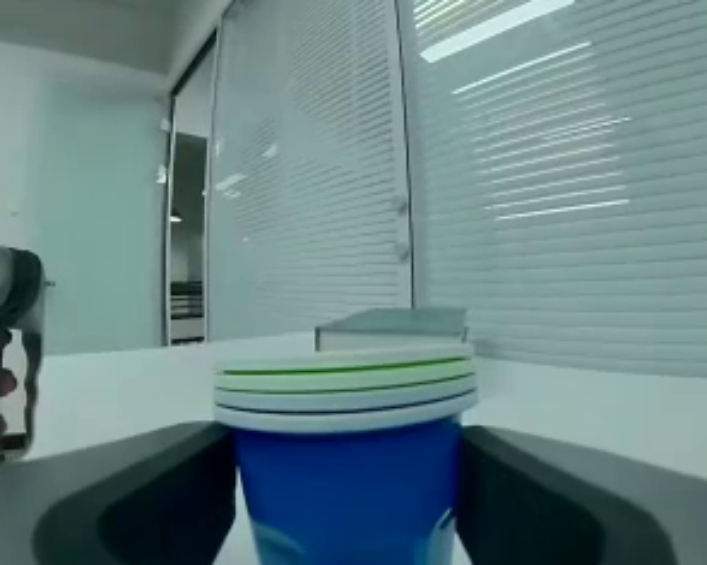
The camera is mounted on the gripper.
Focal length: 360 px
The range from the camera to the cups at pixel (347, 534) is 7 cm.
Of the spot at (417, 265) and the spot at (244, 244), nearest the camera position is the spot at (417, 265).
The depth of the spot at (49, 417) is 32 cm.
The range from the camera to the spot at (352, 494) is 7 cm.
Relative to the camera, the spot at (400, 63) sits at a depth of 72 cm.
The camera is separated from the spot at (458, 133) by 64 cm.
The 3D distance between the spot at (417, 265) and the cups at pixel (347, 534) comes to 67 cm.
